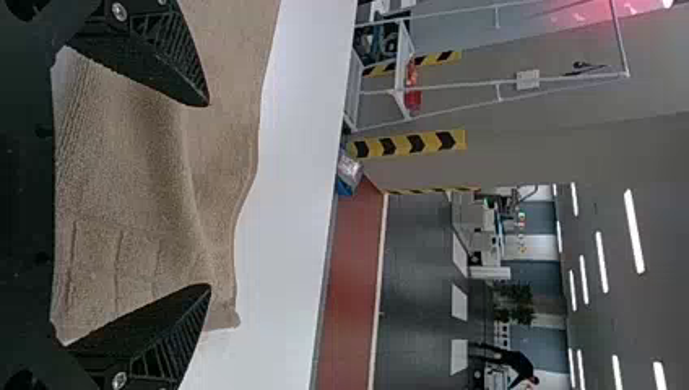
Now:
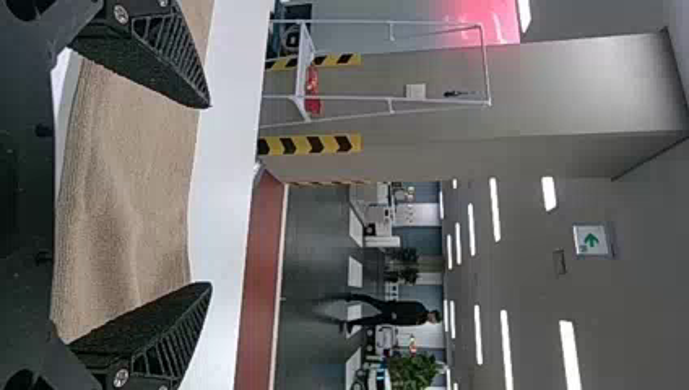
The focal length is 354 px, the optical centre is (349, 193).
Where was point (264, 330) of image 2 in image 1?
[362, 343]
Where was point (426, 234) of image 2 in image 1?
[542, 270]
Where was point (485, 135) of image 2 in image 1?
[622, 116]
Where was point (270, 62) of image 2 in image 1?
[369, 68]
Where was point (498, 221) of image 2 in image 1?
[639, 246]
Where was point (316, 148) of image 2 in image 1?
[416, 147]
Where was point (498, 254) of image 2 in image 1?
[642, 288]
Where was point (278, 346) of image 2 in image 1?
[377, 365]
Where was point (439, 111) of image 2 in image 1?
[558, 92]
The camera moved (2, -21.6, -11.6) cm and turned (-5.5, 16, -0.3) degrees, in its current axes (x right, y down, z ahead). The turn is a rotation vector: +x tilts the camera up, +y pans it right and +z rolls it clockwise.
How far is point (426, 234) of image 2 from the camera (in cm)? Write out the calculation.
Match in image 1: (542, 270)
Lens distortion: small
Corrected for the turn = (542, 270) rotated by (5.5, -16, 0.3) degrees = (426, 230)
Disparity in y = 230 - 234 = -4 px, too small to triangulate
Depth ≈ 1402.7 cm
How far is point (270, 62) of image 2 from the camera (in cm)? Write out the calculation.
Match in image 1: (369, 68)
Lens distortion: small
Corrected for the turn = (369, 68) rotated by (5.5, -16, 0.3) degrees = (268, 24)
Disparity in y = 24 - 62 = -38 px
Pixels from centre = 24 - 193 = -169 px
Depth = (focal length × move down - pixels from centre × move ahead) / disparity = (354 × (-21.6) - (-169) × (-11.6)) / (-38) = (-7646.4 - 1960.4) / (-38) = -9606.8 / (-38) = 252.8 cm
